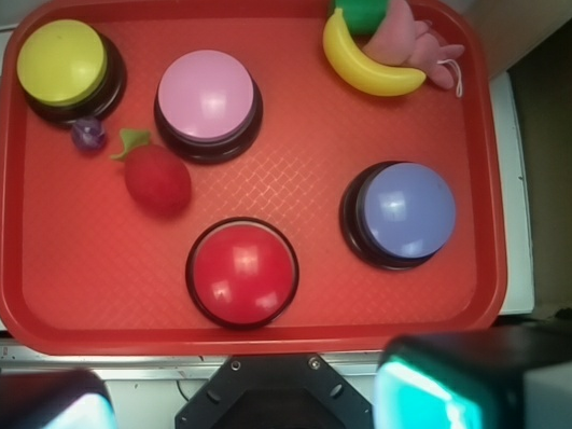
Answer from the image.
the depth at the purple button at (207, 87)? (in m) Approx. 0.260m.
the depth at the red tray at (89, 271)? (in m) Approx. 0.287m.
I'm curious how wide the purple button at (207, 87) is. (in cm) Approx. 7.1cm.
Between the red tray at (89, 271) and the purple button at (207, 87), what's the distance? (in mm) Approx. 171mm.
